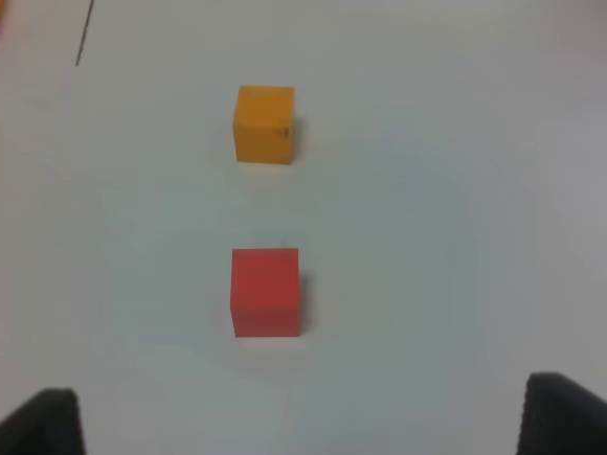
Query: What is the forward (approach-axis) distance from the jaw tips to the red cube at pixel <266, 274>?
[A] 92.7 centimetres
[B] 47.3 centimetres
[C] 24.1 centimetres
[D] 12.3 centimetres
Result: [C] 24.1 centimetres
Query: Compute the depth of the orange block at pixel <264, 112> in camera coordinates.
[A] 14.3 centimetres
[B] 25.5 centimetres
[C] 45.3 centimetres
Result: [C] 45.3 centimetres
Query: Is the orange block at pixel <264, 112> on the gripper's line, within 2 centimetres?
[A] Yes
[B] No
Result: [A] Yes
